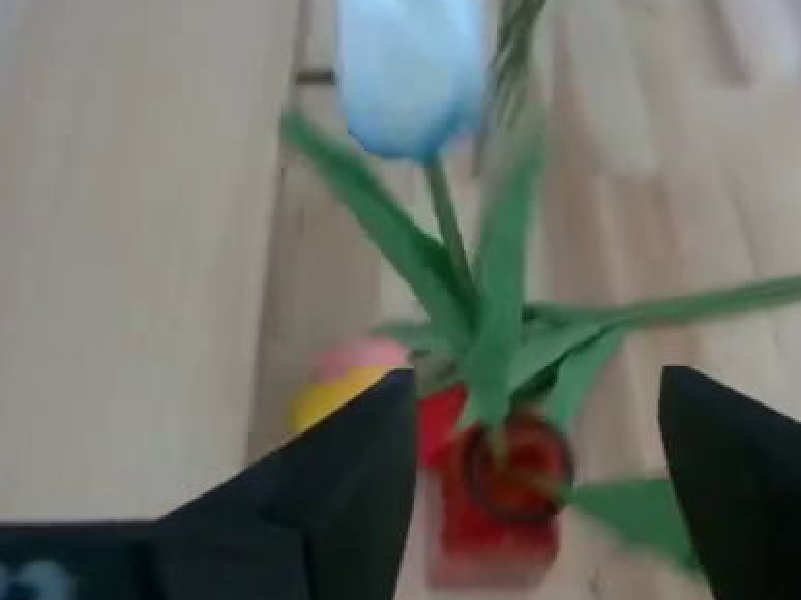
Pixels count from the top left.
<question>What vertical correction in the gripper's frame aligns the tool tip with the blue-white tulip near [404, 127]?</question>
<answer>Move the gripper 0.039 m up.</answer>
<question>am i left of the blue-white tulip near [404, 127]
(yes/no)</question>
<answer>No</answer>
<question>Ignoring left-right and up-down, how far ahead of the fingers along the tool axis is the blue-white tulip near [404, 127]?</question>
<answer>Looks like 0.037 m.</answer>
